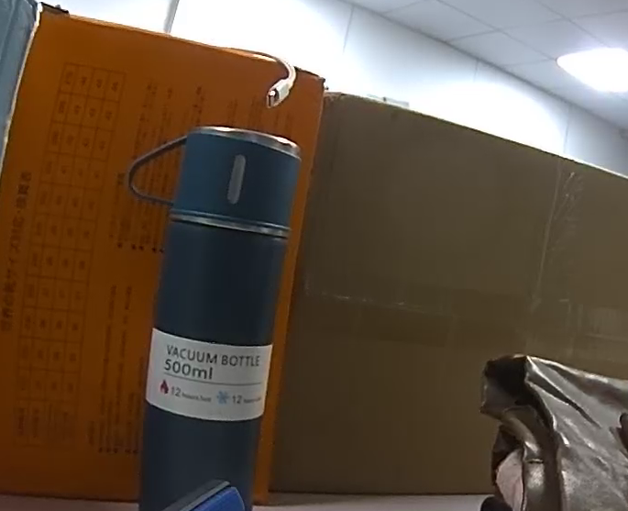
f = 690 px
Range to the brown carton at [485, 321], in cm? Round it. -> 51
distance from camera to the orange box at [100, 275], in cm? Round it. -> 40
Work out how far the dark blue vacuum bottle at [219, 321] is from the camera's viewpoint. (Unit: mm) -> 345
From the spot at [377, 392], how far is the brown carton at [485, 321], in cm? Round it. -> 10
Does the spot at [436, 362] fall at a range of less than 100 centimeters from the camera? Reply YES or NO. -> YES
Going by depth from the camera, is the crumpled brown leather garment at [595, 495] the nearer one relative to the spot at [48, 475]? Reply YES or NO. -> YES
